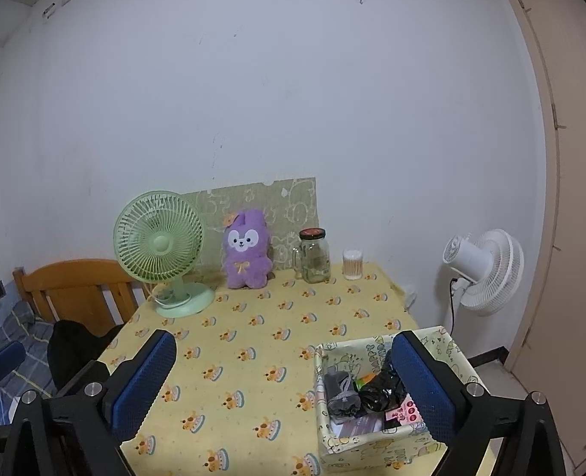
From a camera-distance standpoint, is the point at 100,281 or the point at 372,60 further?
the point at 100,281

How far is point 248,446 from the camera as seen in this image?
0.268 metres

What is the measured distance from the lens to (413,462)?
0.692 feet

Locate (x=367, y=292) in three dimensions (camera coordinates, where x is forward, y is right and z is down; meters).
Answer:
(0.643, 0.189, 0.137)

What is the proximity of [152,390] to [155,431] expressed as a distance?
351 millimetres

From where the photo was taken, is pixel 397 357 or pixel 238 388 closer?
pixel 397 357

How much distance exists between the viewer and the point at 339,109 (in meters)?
0.709

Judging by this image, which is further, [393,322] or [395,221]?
[395,221]

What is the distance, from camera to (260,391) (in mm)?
372

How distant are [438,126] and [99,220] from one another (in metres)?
1.213

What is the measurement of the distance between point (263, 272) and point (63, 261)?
867 mm

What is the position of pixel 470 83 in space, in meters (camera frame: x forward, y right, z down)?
(0.668, 0.642, -0.571)

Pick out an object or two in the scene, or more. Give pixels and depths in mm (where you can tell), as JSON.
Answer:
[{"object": "glass jar", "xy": [313, 257]}, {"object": "green fan", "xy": [161, 245], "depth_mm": 511}]

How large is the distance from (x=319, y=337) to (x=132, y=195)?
2.379 feet

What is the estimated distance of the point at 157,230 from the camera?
20.19 inches

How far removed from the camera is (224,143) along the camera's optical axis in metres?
0.727

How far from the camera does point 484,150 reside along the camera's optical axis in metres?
0.739

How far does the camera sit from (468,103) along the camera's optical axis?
27.25 inches
